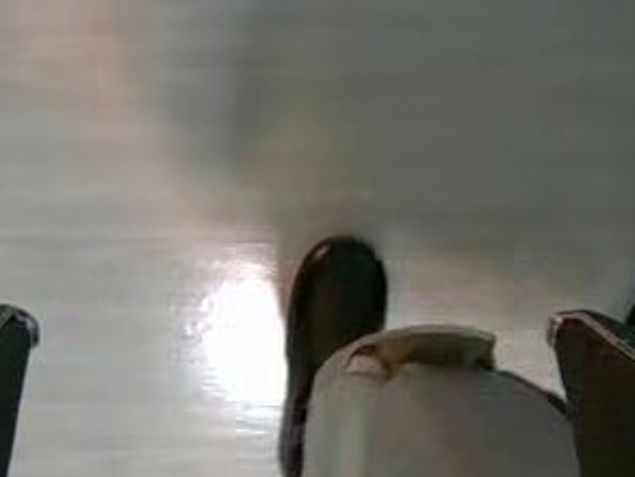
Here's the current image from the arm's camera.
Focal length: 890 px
Operator: Does the surface at (228,361) lie beyond 39 centimetres of the camera? Return JSON.
Robot: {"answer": true}
Operator: Quick one: depth of the surface at (3,389)? (Unit: centimetres) Return JSON.
Robot: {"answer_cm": 9.4}
Operator: Who's farther from the camera here, the surface at (157,408) or the surface at (592,330)? Return JSON.
Robot: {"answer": "surface at (157,408)"}
Operator: Check whether the distance from the camera to the surface at (152,317) is below 100 centimetres. Return JSON.
Robot: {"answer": true}
